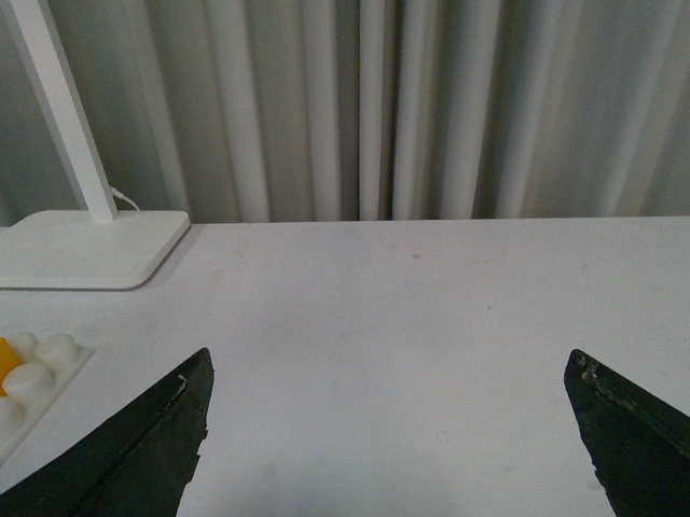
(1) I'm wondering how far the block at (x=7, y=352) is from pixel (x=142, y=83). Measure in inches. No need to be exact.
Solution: Around 14 inches, point to point.
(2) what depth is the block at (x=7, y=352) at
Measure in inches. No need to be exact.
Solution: 13 inches from the camera.
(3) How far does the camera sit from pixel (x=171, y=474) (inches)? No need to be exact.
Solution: Close to 3 inches.
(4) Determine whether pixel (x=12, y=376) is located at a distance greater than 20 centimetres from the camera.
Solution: Yes
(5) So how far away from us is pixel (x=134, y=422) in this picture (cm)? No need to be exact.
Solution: 7 centimetres.
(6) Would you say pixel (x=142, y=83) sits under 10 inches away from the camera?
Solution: No
